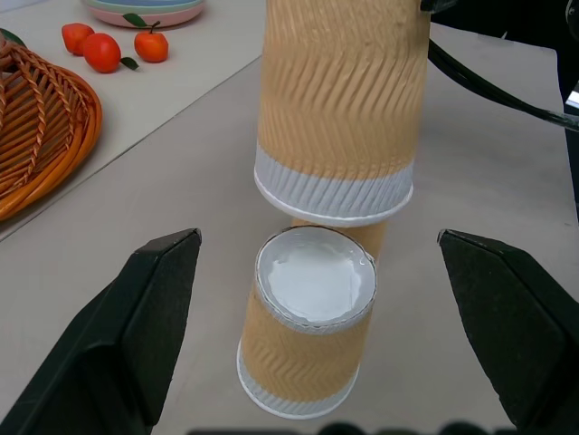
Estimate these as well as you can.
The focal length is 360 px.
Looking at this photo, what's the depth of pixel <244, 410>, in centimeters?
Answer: 18.0 cm from the camera.
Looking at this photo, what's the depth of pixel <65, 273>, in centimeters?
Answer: 22.8 cm from the camera.
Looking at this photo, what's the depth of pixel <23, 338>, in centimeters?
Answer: 19.7 cm from the camera.
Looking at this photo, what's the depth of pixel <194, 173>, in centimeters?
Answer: 30.6 cm from the camera.
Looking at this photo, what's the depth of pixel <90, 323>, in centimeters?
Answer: 6.1 cm from the camera.
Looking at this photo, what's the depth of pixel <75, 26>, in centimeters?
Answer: 42.2 cm from the camera.
